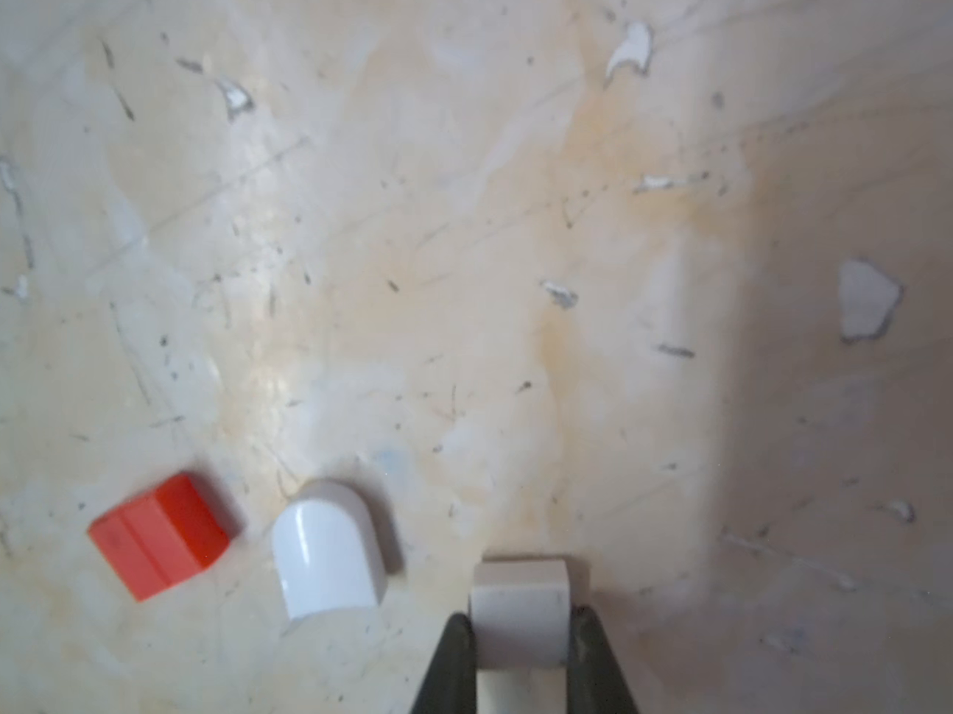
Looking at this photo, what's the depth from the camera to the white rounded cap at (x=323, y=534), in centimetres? 8.8 cm.
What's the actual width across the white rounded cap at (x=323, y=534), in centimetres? 1.8 cm.
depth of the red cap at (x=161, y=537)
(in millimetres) 88 mm.
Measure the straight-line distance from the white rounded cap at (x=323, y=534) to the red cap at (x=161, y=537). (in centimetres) 2.8 cm.
